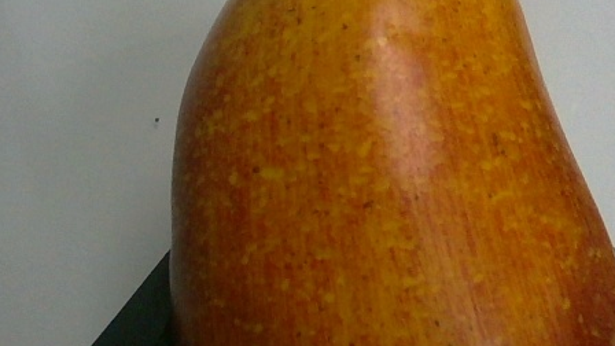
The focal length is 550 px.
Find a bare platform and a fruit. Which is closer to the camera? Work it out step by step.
Bare platform: at (32, 44), depth ≈ 15.4 cm
Fruit: at (394, 197), depth ≈ 5.7 cm
Compare the depths: 5.7 < 15.4
Closer: fruit
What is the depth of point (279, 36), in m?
0.066
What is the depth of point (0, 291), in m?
0.129
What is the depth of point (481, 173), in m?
0.061
